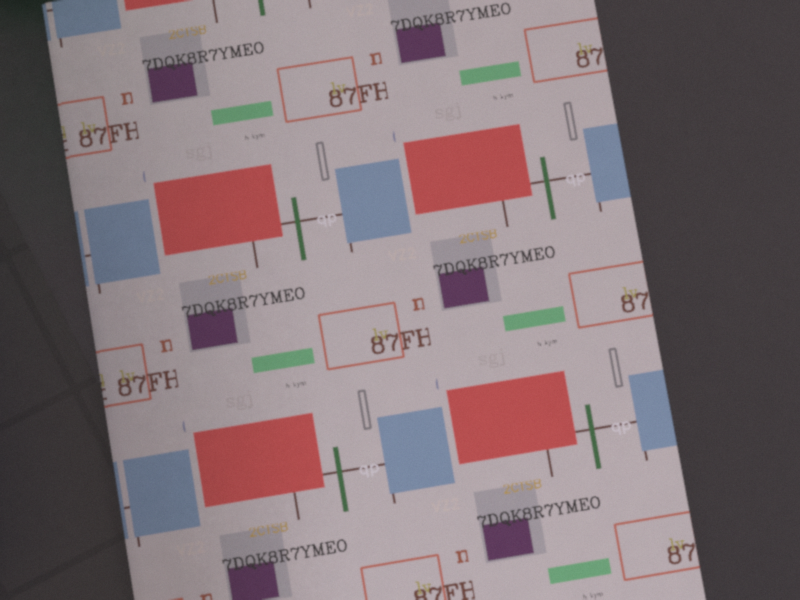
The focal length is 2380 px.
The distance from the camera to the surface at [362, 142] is 639 millimeters.
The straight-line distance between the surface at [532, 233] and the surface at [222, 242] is 83 millimeters.
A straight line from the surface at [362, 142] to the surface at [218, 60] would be 45 millimeters long.
